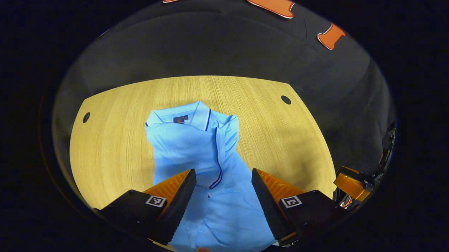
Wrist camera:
Question: What depth does the camera see the spot at [309, 70] at, in inches? No need to be exact.
Answer: about 13 inches

Question: How far does the spot at [315, 161] lie from the point of view of this shot, in inches? No need to be exact.
Answer: about 11 inches

Question: I want the depth gap: how far behind the light blue shirt at pixel [196, 147] is the small dark label at pixel [180, 119], in inches? No need to be exact.
Answer: about 2 inches

Question: Which would the camera see as farther away: the spot at [264, 74] or the square black-and-white coded marker at pixel [155, 201]?
Answer: the spot at [264, 74]

Question: Distance of the spot at [145, 92] from the lens, in inches? No need to be exact.
Answer: about 13 inches

Question: Guess how far the spot at [244, 56] is from the lens. I need it in inches. No need to be exact.
Answer: about 11 inches

Question: depth of the spot at [272, 199]
I need it in inches. No need to be exact.
Answer: about 3 inches

